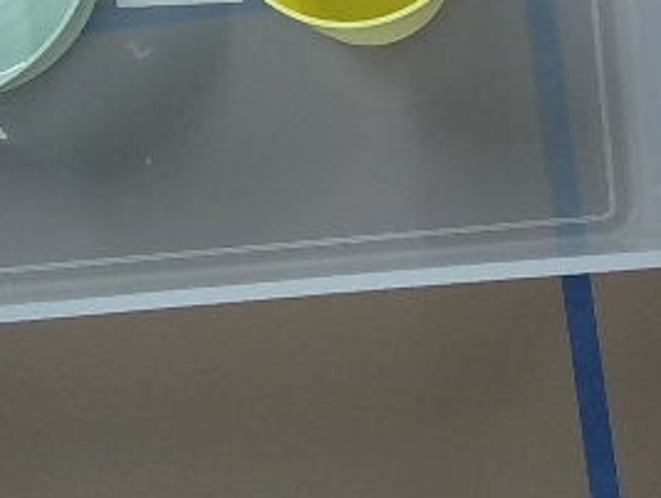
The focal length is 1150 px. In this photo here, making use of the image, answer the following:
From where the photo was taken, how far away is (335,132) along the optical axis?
0.406 m

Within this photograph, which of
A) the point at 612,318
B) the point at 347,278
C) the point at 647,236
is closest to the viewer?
the point at 347,278

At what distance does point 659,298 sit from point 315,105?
0.452 ft

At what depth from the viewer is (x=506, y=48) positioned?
40.0 cm

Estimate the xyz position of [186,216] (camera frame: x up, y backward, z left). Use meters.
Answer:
(0.011, -0.410, 0.050)

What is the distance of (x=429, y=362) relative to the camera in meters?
0.400

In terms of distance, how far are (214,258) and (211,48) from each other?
75 mm

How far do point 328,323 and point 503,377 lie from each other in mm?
64

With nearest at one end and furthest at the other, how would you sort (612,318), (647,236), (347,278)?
(347,278), (647,236), (612,318)

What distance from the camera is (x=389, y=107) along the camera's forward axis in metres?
0.404

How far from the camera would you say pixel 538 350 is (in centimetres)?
39.6

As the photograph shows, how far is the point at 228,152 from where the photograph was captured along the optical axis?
0.409 meters

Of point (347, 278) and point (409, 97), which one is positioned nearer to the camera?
point (347, 278)

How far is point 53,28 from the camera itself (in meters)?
0.416

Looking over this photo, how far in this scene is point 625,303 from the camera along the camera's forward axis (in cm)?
39.4

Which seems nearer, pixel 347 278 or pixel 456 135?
pixel 347 278

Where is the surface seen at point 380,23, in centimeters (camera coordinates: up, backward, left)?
(6.3, -31.9, -1.4)

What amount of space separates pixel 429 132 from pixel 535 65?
1.74 inches

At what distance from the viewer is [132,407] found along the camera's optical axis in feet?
1.349

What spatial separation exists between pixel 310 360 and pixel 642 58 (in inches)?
6.00

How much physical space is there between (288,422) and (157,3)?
0.510 ft

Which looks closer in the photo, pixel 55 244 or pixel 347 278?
pixel 347 278

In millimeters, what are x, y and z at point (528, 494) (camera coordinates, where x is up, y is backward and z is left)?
(-84, -396, -68)
